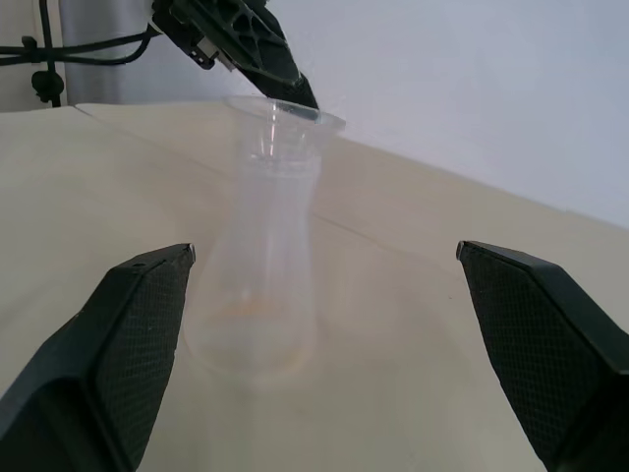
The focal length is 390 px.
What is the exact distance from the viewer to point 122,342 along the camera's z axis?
0.06 m

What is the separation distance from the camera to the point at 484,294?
0.09 m

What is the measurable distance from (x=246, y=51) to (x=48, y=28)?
38.92 inches

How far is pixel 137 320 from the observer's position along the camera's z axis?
0.219 ft

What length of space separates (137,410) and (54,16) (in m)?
1.10

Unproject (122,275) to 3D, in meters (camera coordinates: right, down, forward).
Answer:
(-0.034, 0.007, 0.070)

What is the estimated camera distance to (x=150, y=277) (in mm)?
73

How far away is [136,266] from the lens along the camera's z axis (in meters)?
0.07

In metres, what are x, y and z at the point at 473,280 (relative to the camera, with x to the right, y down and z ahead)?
(0.040, 0.011, 0.095)

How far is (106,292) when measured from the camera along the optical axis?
0.07m

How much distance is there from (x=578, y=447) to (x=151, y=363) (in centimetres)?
7.3

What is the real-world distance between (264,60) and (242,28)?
14mm

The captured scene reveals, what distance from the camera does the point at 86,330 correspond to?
0.06 meters

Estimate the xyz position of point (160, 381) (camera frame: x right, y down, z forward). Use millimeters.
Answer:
(-30, 29, 77)

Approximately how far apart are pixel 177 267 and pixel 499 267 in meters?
0.07

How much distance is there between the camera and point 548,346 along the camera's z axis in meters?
0.07

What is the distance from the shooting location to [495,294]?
0.08m
